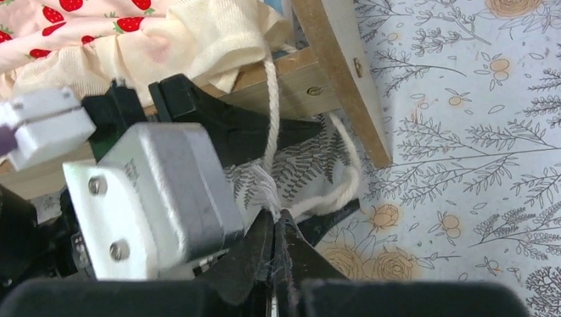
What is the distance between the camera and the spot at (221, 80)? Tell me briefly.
Close to 21.7 cm.
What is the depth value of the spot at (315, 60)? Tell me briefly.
I'd estimate 20.1 cm.
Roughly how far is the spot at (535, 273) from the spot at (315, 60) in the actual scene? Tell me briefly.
Roughly 18.5 cm in a straight line.
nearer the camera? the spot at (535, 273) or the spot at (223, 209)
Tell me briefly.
The spot at (223, 209) is in front.
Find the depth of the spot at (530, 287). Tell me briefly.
Roughly 21.9 cm.
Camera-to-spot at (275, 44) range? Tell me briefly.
Maybe 21.3 cm.
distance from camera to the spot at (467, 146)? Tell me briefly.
I'd say 27.0 cm.
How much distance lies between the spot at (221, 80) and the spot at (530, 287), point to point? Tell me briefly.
I get 22.3 cm.
